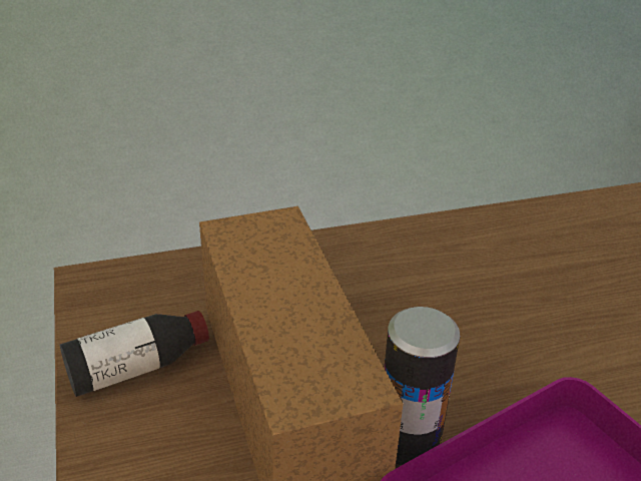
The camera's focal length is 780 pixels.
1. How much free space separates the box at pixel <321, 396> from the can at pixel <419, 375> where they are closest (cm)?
~0.7 cm.
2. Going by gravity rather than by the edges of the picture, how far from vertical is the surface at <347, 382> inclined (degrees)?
~90 deg.
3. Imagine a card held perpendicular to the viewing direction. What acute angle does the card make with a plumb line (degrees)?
~37 deg.
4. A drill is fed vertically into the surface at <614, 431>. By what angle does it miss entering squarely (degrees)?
~90 deg.
